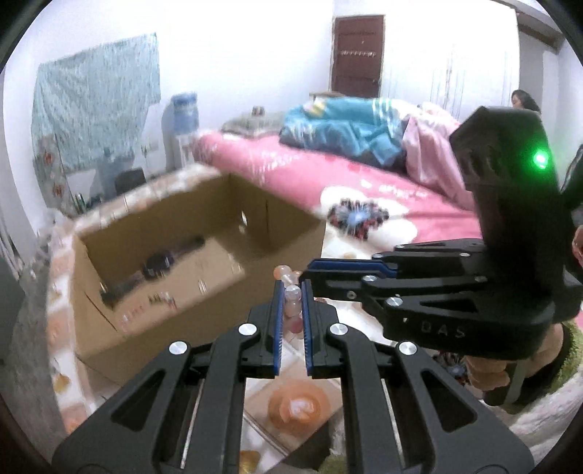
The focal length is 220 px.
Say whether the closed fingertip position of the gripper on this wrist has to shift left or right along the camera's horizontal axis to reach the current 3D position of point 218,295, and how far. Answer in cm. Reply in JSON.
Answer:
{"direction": "left", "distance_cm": 6.4}

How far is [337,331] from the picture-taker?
0.251 feet

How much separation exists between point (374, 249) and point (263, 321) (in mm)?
345

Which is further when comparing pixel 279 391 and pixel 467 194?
pixel 467 194

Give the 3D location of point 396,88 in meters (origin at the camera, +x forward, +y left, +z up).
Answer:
(2.105, -1.257, 1.759)

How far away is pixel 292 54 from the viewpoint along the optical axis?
83.10 inches

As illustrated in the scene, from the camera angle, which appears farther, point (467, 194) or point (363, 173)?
point (363, 173)

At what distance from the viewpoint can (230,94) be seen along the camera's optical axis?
1933 millimetres

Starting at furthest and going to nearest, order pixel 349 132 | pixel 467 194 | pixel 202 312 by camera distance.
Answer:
pixel 349 132, pixel 467 194, pixel 202 312

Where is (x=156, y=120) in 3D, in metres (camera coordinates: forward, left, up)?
(1.590, 1.253, 1.023)

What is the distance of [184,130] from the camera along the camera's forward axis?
169.3 centimetres

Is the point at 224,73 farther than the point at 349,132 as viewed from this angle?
Yes

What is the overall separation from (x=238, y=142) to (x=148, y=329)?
0.787 m

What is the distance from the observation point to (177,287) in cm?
30.4

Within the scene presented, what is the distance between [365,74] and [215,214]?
299.1 centimetres

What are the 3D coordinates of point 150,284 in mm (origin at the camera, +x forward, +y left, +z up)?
(303, 230, -84)

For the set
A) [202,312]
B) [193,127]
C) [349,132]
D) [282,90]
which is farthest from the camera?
[282,90]

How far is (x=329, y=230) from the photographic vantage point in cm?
40.4

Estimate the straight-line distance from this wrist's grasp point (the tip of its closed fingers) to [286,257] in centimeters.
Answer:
9.8

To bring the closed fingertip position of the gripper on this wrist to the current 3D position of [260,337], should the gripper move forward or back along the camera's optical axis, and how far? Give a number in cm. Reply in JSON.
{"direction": "back", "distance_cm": 5.2}

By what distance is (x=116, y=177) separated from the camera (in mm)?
1435

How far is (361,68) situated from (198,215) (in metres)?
3.074

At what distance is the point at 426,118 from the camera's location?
23.40 inches

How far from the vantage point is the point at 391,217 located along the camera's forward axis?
1.355 feet

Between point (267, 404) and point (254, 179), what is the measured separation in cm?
55.9

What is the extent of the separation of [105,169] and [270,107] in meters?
1.889

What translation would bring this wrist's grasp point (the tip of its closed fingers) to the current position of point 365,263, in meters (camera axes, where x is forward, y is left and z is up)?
(0.003, -0.045, 0.015)
